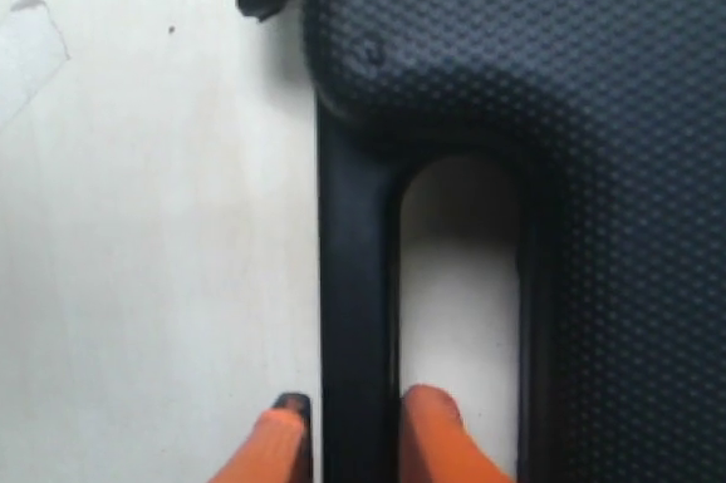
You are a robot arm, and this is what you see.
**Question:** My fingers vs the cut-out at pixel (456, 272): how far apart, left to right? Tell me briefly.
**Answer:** For the cut-out at pixel (456, 272): 23 mm to the right.

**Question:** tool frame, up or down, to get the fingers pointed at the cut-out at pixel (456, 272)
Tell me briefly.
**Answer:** You'd move up.

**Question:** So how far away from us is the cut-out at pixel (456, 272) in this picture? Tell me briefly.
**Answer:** Roughly 140 mm from the viewpoint.

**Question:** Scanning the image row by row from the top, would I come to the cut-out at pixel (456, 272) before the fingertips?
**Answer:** Yes.

